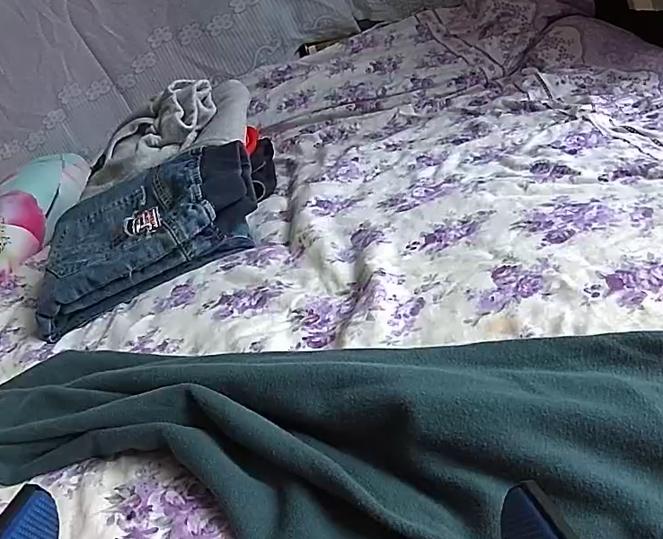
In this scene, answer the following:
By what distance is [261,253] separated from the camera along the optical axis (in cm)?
46.9

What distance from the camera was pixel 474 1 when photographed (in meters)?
0.88

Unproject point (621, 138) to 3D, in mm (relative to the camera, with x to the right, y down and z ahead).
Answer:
(261, -123, 441)

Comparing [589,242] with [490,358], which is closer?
[490,358]

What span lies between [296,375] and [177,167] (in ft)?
1.24

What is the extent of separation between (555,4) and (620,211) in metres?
0.64

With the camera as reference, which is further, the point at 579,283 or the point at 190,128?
the point at 190,128

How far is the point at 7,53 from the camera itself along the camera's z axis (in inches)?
35.99

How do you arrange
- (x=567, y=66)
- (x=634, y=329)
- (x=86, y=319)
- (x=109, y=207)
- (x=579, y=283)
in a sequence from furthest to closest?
(x=567, y=66) → (x=109, y=207) → (x=86, y=319) → (x=579, y=283) → (x=634, y=329)

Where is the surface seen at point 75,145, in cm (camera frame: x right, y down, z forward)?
(-51.0, -26.2, 101.7)

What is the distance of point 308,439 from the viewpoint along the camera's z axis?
0.22 m

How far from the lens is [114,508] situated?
221 mm

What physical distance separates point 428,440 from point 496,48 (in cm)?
78.8

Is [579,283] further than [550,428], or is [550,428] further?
[579,283]

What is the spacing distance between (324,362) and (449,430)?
0.07m

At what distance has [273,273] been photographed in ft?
1.41

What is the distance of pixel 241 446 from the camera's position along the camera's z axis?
0.23 metres

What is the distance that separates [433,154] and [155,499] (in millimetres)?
457

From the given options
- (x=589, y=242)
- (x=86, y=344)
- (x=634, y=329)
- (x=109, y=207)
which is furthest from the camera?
(x=109, y=207)

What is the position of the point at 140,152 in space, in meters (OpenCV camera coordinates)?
(-0.216, -0.139, 0.601)

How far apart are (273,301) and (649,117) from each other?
1.420 feet

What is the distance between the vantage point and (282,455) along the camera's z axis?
207 mm

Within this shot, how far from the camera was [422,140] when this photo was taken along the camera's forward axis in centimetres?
63.7
